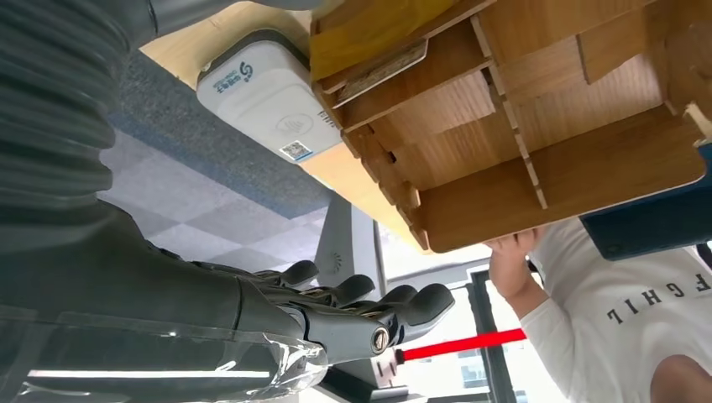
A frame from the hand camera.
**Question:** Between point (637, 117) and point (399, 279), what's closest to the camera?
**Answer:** Point (637, 117).

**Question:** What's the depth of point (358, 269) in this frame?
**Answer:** ~142.8 cm.

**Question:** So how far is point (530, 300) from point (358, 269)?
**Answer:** ~72.3 cm.

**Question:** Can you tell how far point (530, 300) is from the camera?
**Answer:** ~81.7 cm.

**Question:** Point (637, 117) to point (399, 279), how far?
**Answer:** ~340.8 cm.

